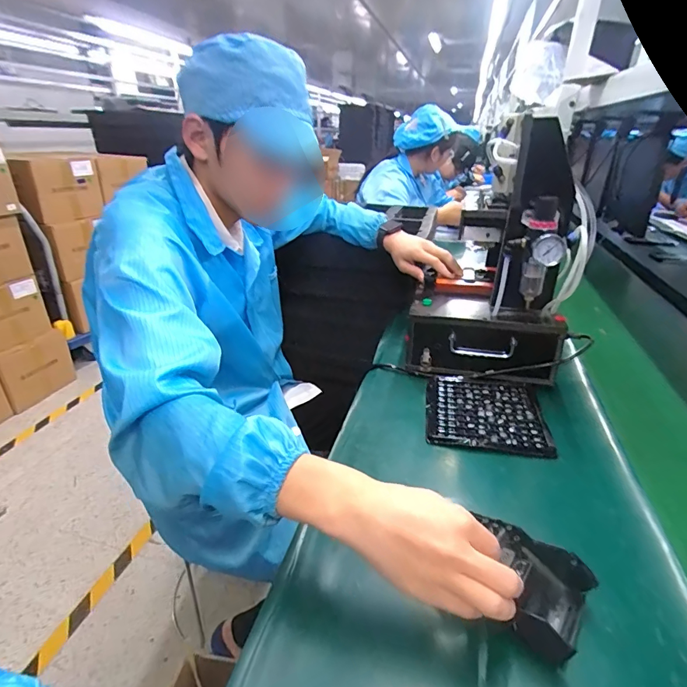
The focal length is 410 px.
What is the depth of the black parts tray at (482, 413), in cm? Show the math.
Endpoints: (425, 414), (548, 428)
Actual span ~ 18.0 cm
Apparent span = sqrt((548 - 425)**2 + (428 - 414)**2) = 124 px
Distance = focal length * actual span / apparent span = 410 * 18.0 / 124 = 59.5 cm
